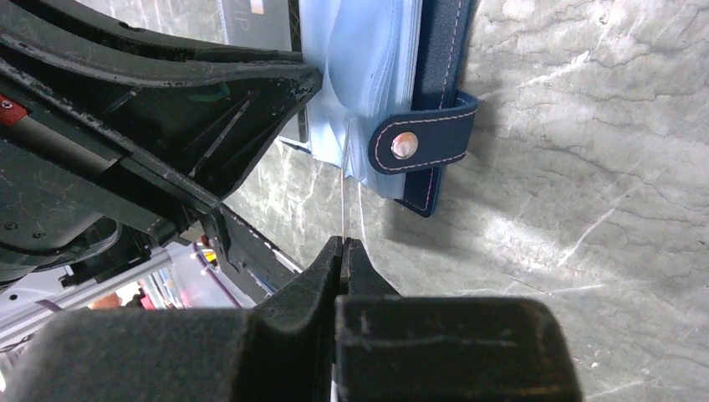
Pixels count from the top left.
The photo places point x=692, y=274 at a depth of 11.0 cm.
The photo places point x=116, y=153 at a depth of 12.6 cm.
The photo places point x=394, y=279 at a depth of 22.3 cm.
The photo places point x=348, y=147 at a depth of 18.5 cm.
